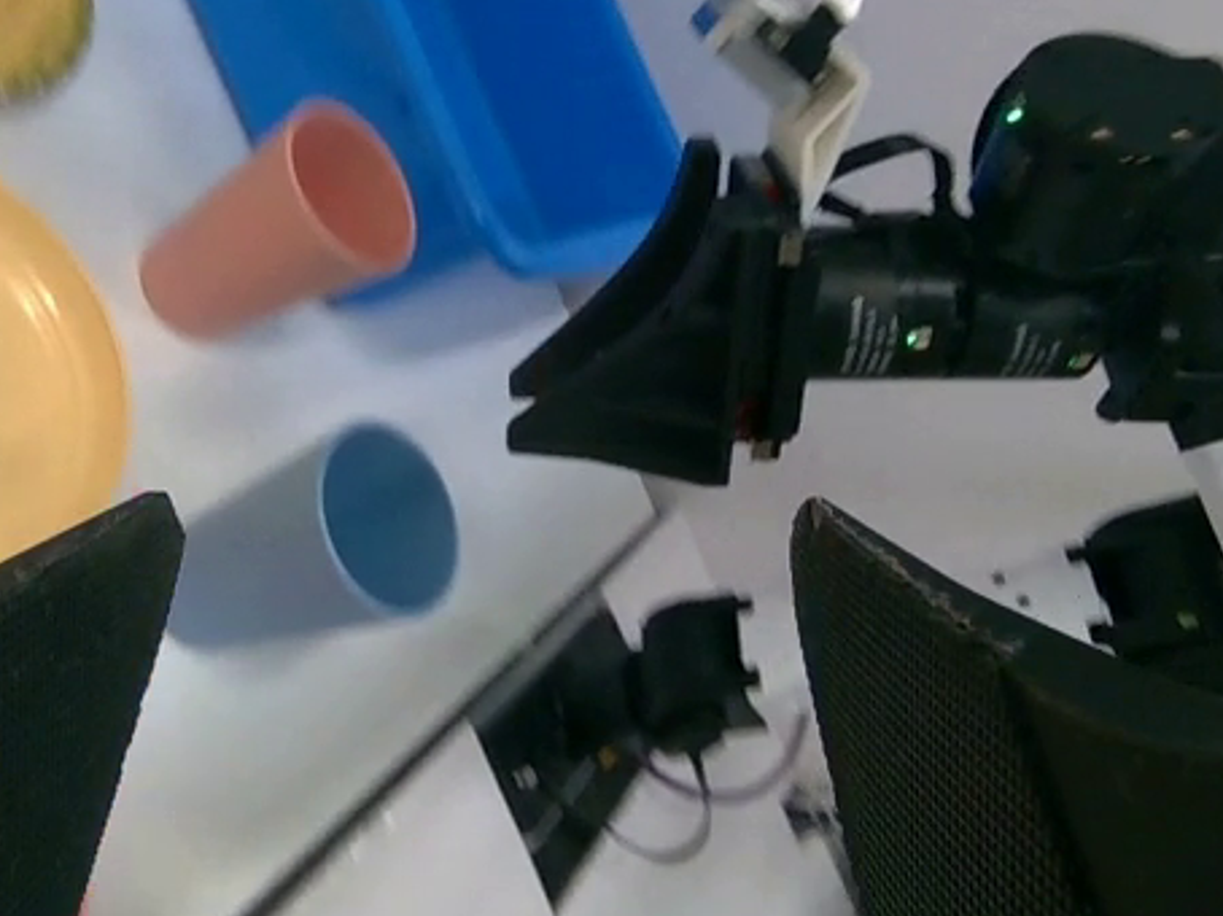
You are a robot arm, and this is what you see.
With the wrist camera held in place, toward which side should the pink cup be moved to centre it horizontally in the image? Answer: Right
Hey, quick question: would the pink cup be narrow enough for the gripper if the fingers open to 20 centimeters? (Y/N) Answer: Y
